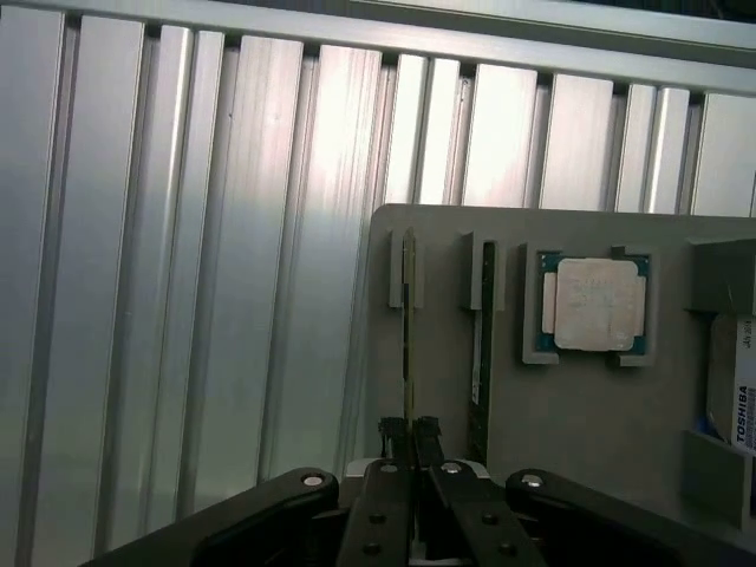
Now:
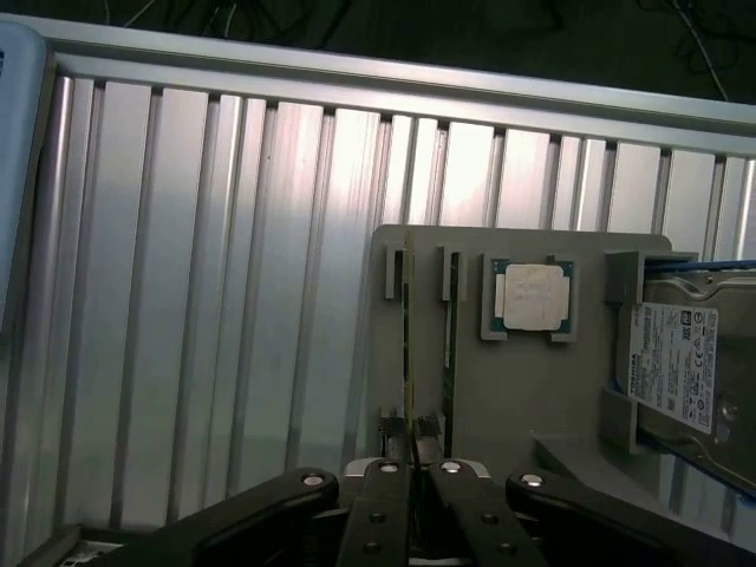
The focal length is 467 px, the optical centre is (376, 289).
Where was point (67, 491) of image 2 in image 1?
out of view
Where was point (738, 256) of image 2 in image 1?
out of view
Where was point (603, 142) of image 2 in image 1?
[685, 93]
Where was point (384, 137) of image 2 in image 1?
[387, 87]
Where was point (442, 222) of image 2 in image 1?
[467, 203]
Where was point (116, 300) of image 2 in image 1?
[19, 311]
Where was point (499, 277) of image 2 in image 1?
[548, 276]
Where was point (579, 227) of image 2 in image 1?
[653, 210]
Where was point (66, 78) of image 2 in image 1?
out of view
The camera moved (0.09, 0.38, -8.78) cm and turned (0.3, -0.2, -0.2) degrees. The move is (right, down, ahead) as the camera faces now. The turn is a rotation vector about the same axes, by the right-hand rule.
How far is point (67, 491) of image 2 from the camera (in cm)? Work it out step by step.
Same point in image 1: out of view, so can't triangulate
Estimated depth ≈ 32.2 cm
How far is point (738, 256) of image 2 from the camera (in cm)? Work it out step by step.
Same point in image 1: out of view, so can't triangulate
Estimated depth ≈ 32.9 cm
